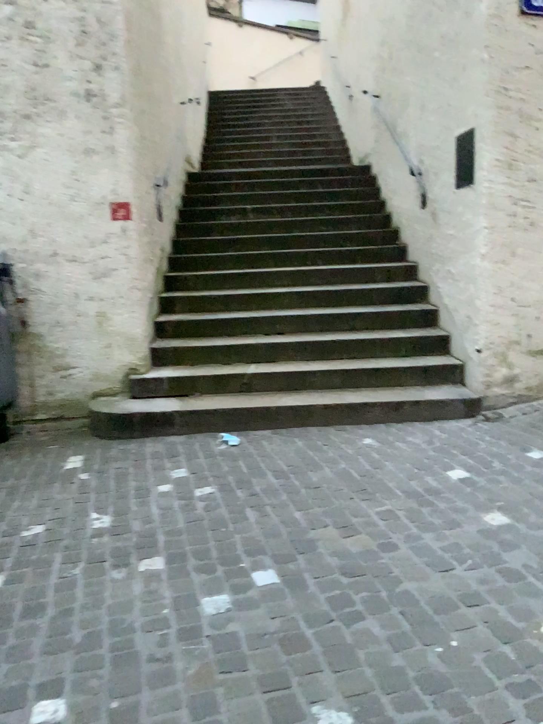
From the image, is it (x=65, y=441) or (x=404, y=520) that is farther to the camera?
(x=65, y=441)

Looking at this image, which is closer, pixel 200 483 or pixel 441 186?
pixel 200 483

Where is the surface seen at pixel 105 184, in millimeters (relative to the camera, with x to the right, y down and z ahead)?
(-1197, -1229, 4320)

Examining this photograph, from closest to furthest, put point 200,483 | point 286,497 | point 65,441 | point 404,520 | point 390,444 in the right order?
1. point 404,520
2. point 286,497
3. point 200,483
4. point 390,444
5. point 65,441

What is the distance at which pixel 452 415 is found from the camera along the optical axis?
13.2 feet

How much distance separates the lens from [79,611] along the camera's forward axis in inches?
87.8

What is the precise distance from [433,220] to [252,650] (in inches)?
153

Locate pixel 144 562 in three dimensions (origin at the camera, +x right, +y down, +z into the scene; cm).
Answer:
(-53, 88, 251)

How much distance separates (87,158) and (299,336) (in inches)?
81.5

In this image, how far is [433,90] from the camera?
4.69 metres

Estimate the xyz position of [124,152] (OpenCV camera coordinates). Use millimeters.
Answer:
(-1050, -1449, 4305)

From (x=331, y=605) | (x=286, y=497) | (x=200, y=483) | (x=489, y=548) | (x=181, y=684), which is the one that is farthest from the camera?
(x=200, y=483)

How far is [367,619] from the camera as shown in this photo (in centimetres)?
209

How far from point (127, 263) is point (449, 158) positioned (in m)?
2.54

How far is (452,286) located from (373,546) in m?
2.72

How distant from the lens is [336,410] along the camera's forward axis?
4.13m

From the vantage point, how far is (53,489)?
3303mm

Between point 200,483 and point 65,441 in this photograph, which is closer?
point 200,483

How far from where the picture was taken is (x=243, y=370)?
4480 mm

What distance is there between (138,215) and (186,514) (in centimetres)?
250

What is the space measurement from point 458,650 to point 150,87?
430 centimetres

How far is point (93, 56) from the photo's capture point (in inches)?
167

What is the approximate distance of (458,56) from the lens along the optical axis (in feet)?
14.0
